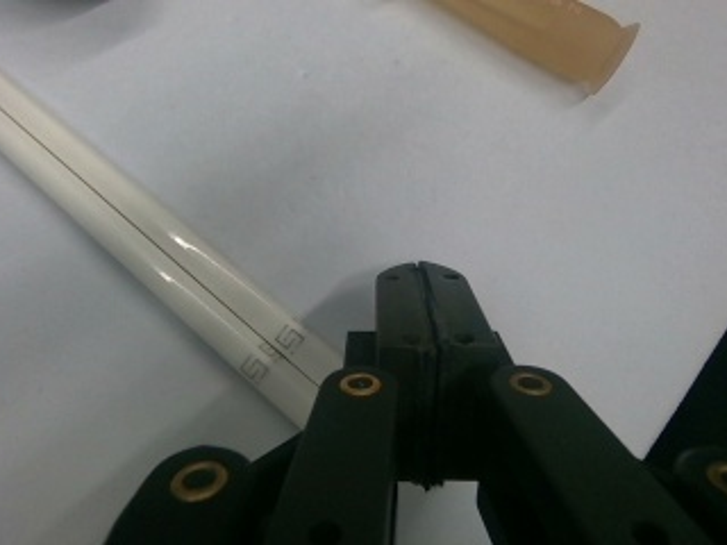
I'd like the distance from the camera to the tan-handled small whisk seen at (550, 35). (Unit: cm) 13.7
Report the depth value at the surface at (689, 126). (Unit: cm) 15.2
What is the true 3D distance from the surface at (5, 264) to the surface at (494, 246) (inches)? 4.4
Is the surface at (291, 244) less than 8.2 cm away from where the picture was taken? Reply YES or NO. NO.
